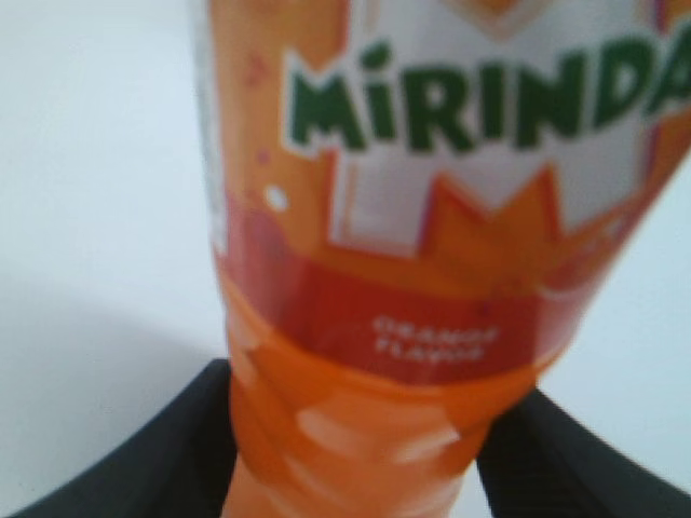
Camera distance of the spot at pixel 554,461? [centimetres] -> roughly 7.9 centimetres
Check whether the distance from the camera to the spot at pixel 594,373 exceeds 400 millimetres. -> nope
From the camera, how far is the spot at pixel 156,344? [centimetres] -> roughly 17.9 centimetres
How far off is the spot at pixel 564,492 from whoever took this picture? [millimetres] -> roughly 75 millimetres
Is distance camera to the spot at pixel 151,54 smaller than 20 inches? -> yep
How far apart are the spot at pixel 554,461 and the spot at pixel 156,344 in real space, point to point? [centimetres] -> roughly 13.8 centimetres
